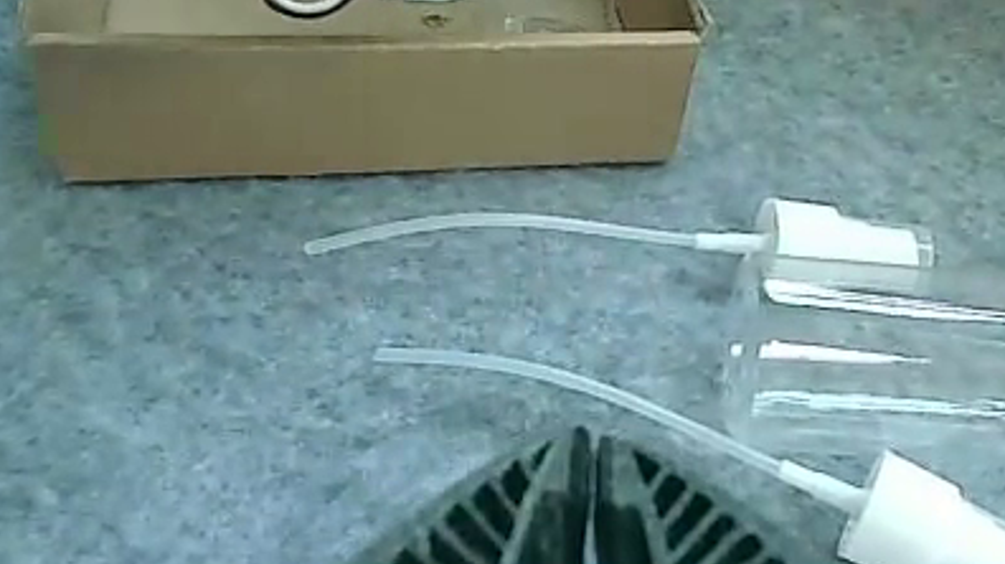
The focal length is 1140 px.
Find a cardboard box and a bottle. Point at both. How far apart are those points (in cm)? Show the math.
Cardboard box: pixel (166, 72), depth: about 25.1 cm
Bottle: pixel (864, 362), depth: about 26.9 cm
Gap across the image: about 16.9 cm
Depth gap = 26.9 - 25.1 = 1.8 cm
Total distance = sqrt(gap across the image^2 + depth gap^2) = sqrt(16.9^2 + 1.8^2) = 17.0 cm
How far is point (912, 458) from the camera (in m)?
0.251
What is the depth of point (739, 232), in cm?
29.4
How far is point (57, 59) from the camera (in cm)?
24.3
